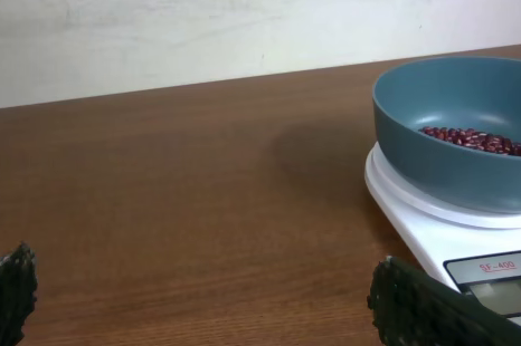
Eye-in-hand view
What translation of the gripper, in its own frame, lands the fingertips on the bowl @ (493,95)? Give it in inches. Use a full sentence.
The gripper should go 10.4 in right, 1.3 in down and 9.8 in forward.
